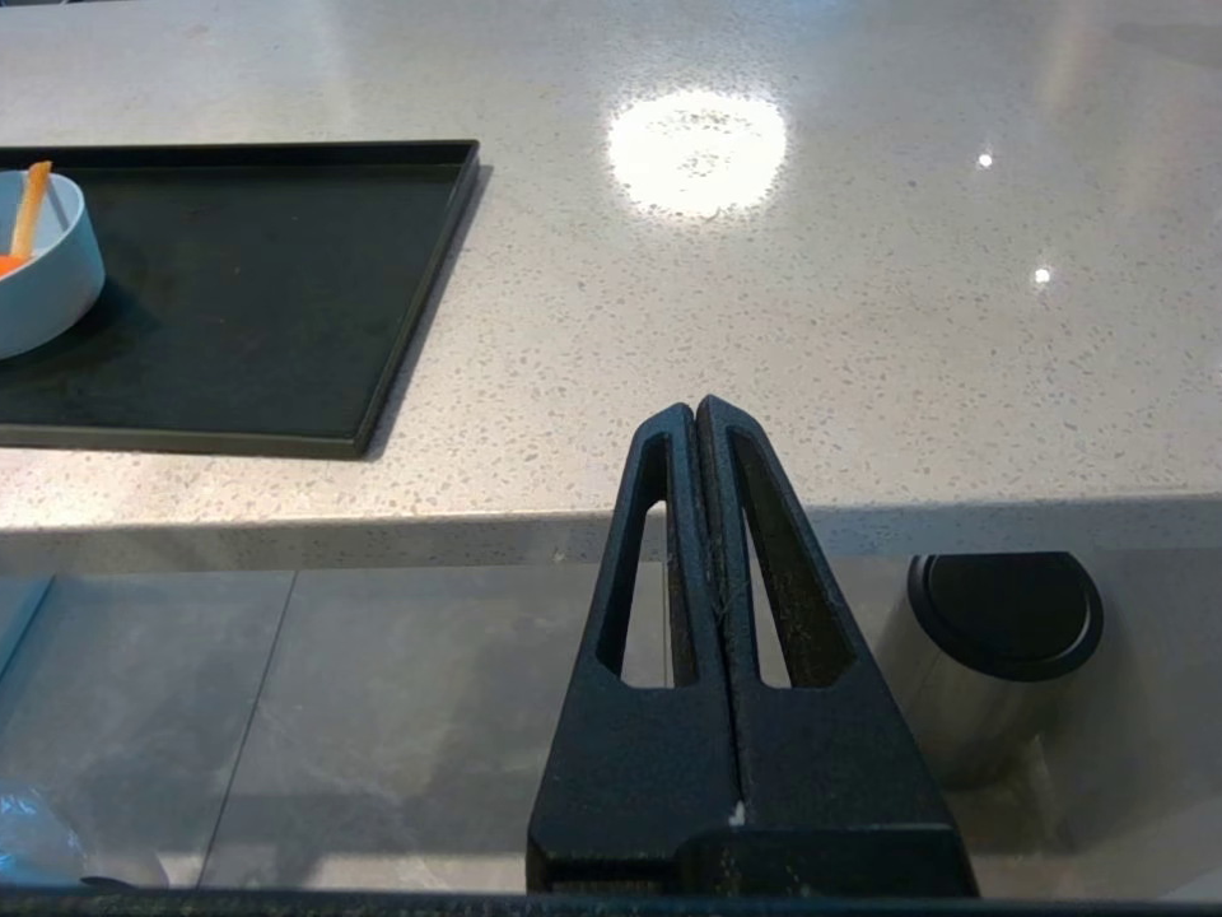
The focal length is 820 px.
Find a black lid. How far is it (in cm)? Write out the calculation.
Location: (1003, 606)
Endpoints: (915, 617), (1102, 617)
Apparent size = 1102 - 915 = 187 px
Physical size: about 18.3 cm
Depth = focal length * physical size / apparent size = 820 * 18.3 / 187 = 80.2 cm
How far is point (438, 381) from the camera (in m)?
0.367
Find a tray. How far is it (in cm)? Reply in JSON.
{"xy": [274, 243], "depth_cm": 43.8}
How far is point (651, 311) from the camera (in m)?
0.390
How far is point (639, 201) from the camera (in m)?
0.448
